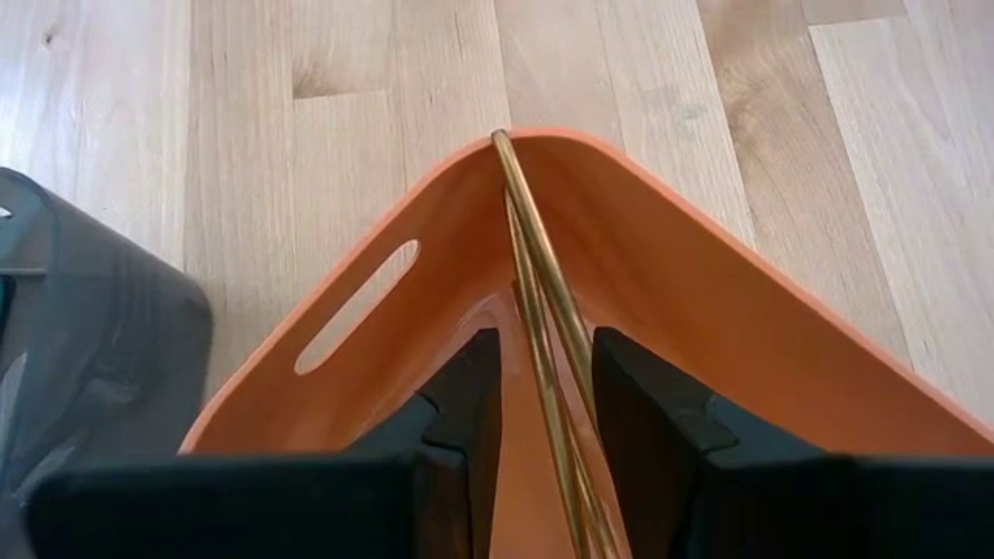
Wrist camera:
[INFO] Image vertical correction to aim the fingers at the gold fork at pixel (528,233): Up.
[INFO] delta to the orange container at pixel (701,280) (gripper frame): Right 4.8 centimetres, up 0.5 centimetres and forward 3.9 centimetres.
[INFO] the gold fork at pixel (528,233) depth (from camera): 12.4 centimetres.
